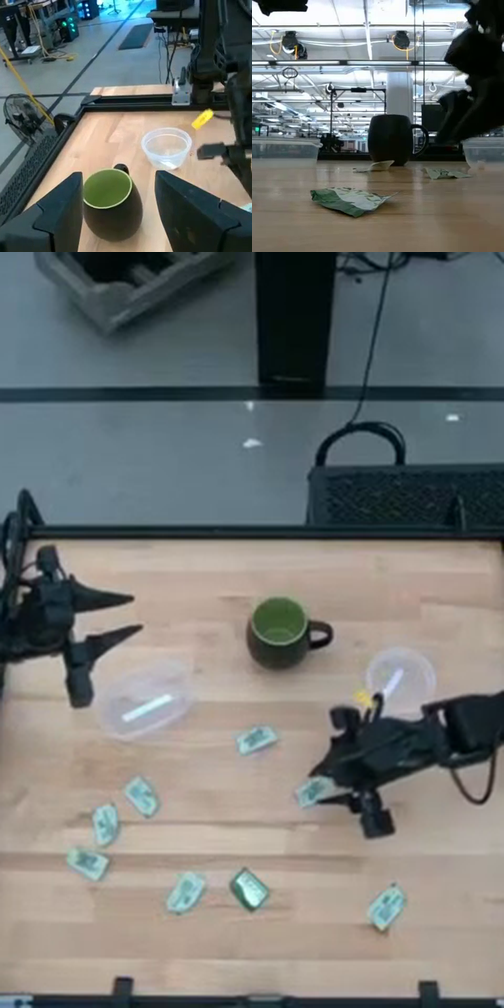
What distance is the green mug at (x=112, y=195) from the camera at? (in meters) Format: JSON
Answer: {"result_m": 0.42}
